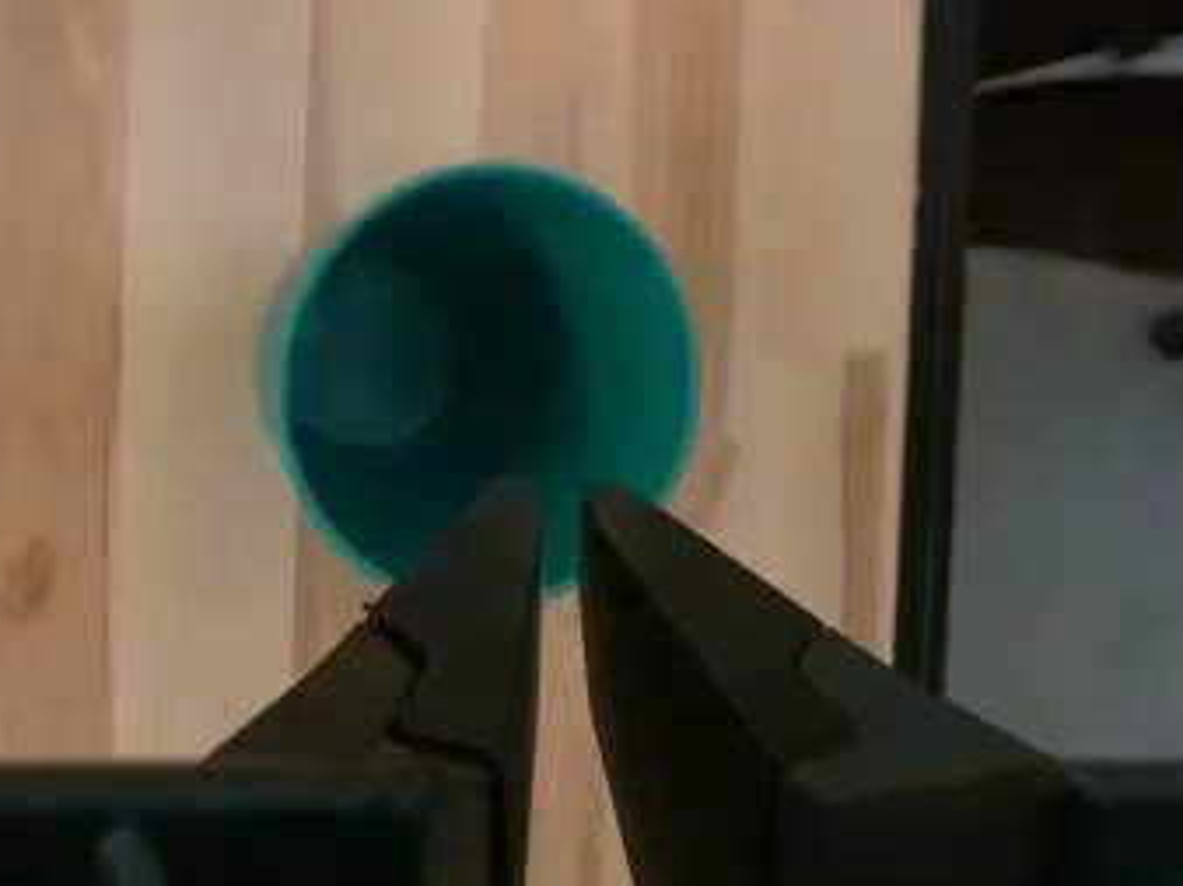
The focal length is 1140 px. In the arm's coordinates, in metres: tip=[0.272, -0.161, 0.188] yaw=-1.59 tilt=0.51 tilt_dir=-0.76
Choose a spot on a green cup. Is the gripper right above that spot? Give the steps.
Green cup: pixel (474, 330)
Going straight down, the gripper lands at: (240, 419)
Error right in the image ≈ 0.057 m
Error up in the image ≈ 0.022 m
Image right, in the arm's axes = (cos(yaw), sin(yaw)) = (cos(-1.59), sin(-1.59)) = (-0.019, -1.000)
Image up, in the arm's axes = (-sin(yaw), cos(yaw)) = (1.000, -0.019)
Move = error right * image right + error up * image up = 0.057 * (-0.019, -1.000) + 0.022 * (1.000, -0.019) = (0.021, -0.057) m
New position = tip + move = (0.272, -0.161) + (0.021, -0.057) = (0.293, -0.218) m
Length of the move = sqrt(0.021^2 + (-0.057)^2) = 0.061 m
Lined up (within 0.02 m)? 0.061 >= 0.02, so no
